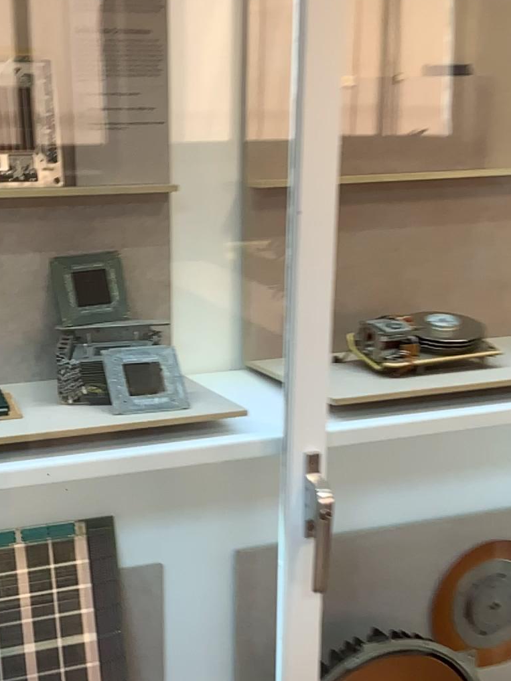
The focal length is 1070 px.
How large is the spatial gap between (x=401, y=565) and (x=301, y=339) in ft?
2.36

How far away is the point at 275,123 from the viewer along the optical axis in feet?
5.55

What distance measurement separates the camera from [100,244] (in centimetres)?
161

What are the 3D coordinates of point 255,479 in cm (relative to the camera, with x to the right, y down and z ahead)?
(0, 24, 185)

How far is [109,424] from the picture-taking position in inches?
54.7

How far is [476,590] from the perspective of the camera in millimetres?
2054

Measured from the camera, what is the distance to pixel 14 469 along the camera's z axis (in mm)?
1317

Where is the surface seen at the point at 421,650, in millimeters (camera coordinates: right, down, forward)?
(288, 539, 1866)

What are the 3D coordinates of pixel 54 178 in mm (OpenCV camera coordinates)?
(-269, -217, 1439)

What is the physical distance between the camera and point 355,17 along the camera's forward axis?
5.69 feet

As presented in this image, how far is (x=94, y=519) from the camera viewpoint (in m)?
1.72

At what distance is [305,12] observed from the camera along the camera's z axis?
4.36 ft

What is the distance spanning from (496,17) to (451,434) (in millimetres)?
718

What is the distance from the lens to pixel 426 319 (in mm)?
1820
